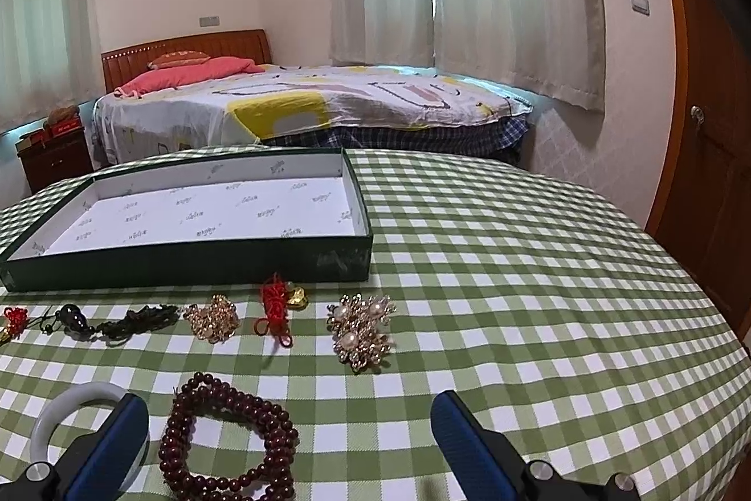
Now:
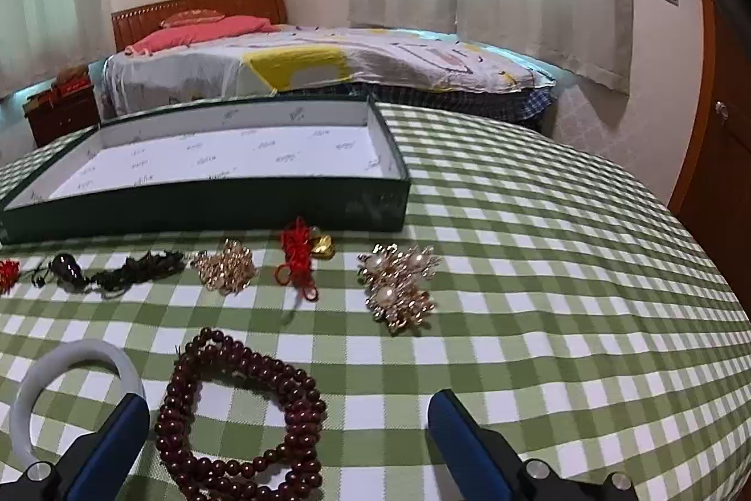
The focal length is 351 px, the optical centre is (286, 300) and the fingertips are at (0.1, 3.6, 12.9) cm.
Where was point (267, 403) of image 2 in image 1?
[250, 433]
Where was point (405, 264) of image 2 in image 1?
[366, 312]
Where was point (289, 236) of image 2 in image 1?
[267, 291]
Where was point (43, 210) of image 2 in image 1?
[47, 262]
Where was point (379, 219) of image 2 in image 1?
[346, 270]
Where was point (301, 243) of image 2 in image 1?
[277, 297]
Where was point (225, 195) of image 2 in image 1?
[211, 254]
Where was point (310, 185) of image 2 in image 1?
[285, 244]
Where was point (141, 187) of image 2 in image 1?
[137, 245]
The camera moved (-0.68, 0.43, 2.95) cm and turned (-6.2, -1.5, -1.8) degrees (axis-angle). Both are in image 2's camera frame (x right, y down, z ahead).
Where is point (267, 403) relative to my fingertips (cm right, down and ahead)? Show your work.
Match in image 1: (250, 433)
Lens distortion: too large to triangulate
Depth by eye ≈ 12.7 cm
Right of the camera = (x - centre x) × depth / focal length = (267 - 286) × 12.7 / 351 = -0.7 cm
Down from the camera = (y - centre y) × depth / focal length = (403 - 300) × 12.7 / 351 = 3.7 cm
From the fingertips = (right, down, depth) - fingertips = (-0.7, 3.7, 12.7) - (0.1, 3.6, 12.9) = (-0.8, 0.1, -0.2) cm
Between the fingers? yes
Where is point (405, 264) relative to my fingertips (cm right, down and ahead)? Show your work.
Match in image 1: (366, 312)
Lens distortion: too large to triangulate
Depth by eye ≈ 15.4 cm
Right of the camera ≈ 5.5 cm
Down from the camera ≈ -1.7 cm
From the fingertips = (right, down, depth) - fingertips = (5.5, -1.7, 15.4) - (0.1, 3.6, 12.9) = (5.4, -5.3, 2.5) cm
Between the fingers? no
